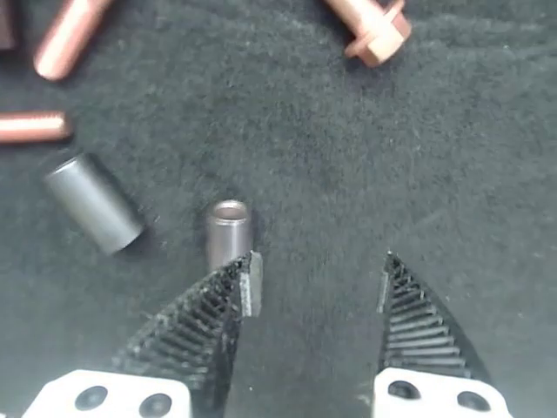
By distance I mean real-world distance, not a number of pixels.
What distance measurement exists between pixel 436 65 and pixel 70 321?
0.621 ft

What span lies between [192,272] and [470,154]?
0.120m

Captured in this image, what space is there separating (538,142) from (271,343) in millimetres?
140

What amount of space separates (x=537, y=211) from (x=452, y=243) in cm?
3.3

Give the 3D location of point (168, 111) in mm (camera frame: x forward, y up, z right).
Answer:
(140, 32, -38)

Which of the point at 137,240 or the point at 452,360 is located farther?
the point at 137,240

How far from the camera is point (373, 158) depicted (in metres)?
0.146

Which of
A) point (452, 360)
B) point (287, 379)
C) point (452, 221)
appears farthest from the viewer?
point (287, 379)

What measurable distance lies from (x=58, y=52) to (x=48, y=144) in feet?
0.118

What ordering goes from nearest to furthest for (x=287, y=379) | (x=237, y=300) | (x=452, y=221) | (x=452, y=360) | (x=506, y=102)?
(x=452, y=360)
(x=237, y=300)
(x=506, y=102)
(x=452, y=221)
(x=287, y=379)

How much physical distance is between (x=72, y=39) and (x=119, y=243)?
0.236ft

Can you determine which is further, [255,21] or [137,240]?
[137,240]

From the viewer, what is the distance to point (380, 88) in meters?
0.134

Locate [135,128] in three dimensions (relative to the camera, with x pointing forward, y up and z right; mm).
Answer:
(144, 27, -51)

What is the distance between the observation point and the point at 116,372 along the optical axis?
0.082 metres

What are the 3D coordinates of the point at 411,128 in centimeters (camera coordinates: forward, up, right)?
(14.1, 2.6, 4.8)

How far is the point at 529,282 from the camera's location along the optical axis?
16.9 centimetres

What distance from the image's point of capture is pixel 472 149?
0.471ft

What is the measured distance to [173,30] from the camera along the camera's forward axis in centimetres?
12.8

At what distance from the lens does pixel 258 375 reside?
200 millimetres

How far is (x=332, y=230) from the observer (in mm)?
160

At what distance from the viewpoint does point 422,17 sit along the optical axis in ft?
0.409

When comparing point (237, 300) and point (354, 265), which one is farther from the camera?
point (354, 265)
